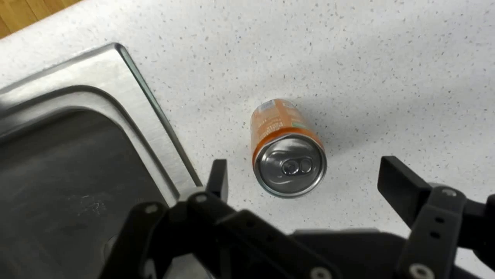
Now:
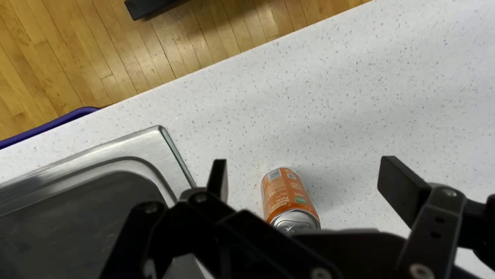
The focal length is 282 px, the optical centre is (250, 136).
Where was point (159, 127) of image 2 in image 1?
[116, 45]
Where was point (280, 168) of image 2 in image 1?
[275, 99]
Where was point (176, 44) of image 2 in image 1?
out of view
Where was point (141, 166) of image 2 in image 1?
[99, 99]
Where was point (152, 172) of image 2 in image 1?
[113, 107]
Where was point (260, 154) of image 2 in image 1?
[249, 81]
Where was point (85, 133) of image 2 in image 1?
[22, 55]
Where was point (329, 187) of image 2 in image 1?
[337, 125]
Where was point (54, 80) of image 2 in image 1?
hidden
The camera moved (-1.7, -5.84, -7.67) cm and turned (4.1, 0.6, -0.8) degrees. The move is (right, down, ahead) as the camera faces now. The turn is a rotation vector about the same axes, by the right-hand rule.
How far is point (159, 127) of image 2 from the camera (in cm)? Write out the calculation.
In image 1: (116, 45)
Lens distortion: small
Without the rotation = (116, 45) rotated by (-4.1, -0.6, 0.8) degrees = (116, 65)
Parallax in y = 65 − 127 = -62 px
Pixels from centre = 65 − 136 = -71 px
Depth = (focal length × move down − pixels from centre × move ahead) ÷ parallax = (282 × (-5.84) − (-71) × (-7.67)) ÷ (-62) = (-1646.88 − 544.57) ÷ (-62) = -2191.45 ÷ (-62) = 35.3 cm
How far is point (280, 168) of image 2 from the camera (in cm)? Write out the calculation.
In image 1: (275, 99)
Lens distortion: small
Without the rotation = (275, 99) rotated by (-4.1, -0.6, 0.8) degrees = (272, 120)
Parallax in y = 120 − 168 = -48 px
Pixels from centre = 120 − 136 = -16 px
Depth = (focal length × move down − pixels from centre × move ahead) ÷ parallax = (282 × (-5.84) − (-16) × (-7.67)) ÷ (-48) = (-1646.88 − 122.72) ÷ (-48) = -1769.6 ÷ (-48) = 36.9 cm
